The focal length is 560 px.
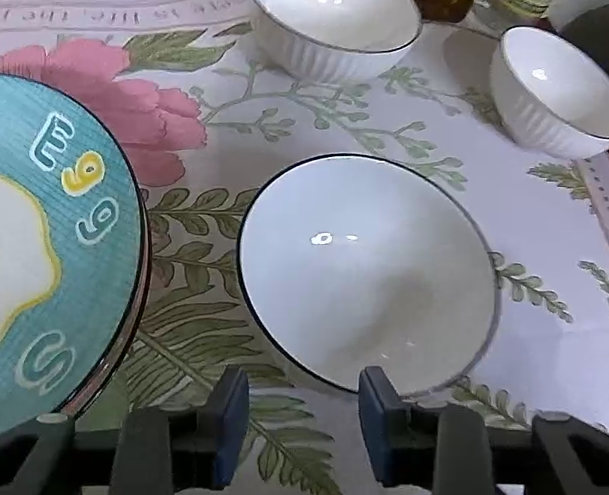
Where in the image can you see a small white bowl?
[559, 103]

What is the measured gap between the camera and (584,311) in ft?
1.128

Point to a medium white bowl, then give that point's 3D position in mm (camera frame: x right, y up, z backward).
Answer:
[337,13], at (25, 174, -392)

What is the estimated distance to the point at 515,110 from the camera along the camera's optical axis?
37.3 cm

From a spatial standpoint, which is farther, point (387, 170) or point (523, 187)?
point (523, 187)

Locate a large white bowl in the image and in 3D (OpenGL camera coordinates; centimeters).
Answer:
(371,276), at (3.4, -1.5, -28.8)

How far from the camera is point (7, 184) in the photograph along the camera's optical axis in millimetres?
256

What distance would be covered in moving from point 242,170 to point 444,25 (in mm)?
267

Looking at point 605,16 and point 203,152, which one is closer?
point 203,152

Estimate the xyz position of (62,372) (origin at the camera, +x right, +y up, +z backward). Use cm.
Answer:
(-9.7, -5.0, -20.6)

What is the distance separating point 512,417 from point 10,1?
448 mm

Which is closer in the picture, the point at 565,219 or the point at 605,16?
the point at 565,219

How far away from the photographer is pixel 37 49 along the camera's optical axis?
0.338 meters

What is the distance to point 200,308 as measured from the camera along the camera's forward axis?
10.89 inches

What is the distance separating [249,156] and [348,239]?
88mm

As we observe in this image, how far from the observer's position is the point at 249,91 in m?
0.364

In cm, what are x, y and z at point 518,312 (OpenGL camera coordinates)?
(13.2, -4.0, -32.8)

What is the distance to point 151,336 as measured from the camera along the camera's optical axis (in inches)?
10.34

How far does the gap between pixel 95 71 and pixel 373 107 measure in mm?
192

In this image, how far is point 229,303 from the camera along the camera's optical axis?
0.282 m
